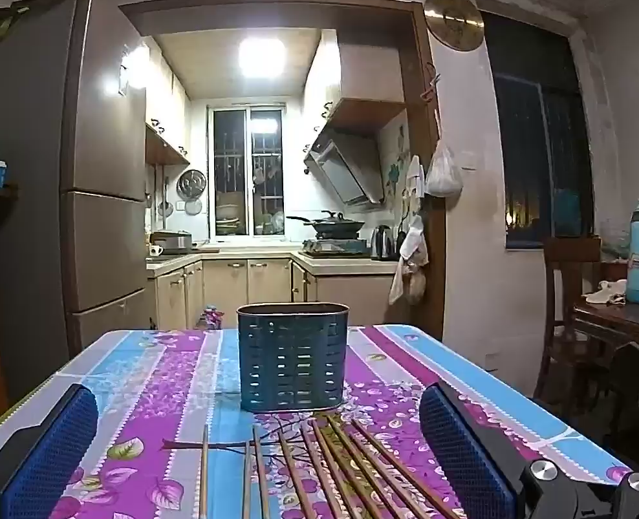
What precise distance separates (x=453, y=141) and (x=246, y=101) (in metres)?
2.650

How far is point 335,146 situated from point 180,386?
7.393ft

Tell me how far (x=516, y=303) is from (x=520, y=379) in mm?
434

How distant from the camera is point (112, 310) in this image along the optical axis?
1.153 metres

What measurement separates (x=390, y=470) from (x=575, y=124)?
8.192 feet

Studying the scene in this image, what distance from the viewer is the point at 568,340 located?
1850mm

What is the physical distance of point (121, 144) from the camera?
48.21 inches

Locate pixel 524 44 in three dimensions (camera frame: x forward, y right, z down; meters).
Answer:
(1.940, 1.298, -1.282)

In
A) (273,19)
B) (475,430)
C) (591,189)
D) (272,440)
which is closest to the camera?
(475,430)

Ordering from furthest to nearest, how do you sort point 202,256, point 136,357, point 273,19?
point 202,256
point 273,19
point 136,357

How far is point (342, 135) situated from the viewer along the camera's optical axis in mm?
2602

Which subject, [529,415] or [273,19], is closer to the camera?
[529,415]

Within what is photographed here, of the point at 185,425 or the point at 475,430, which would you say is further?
the point at 185,425

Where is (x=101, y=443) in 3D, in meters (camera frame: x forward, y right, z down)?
(0.388, -0.254, 0.222)

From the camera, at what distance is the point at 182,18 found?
1.653 meters

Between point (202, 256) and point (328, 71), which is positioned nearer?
point (328, 71)

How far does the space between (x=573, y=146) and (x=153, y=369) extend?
8.184ft

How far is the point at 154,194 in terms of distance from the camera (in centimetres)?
348.1

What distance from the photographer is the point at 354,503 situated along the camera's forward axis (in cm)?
32.5

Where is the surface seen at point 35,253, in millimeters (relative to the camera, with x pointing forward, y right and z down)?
(934, -808, -22)

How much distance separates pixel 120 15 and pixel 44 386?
127.4 centimetres

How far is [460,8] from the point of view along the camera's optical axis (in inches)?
67.16

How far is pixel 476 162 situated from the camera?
1797mm
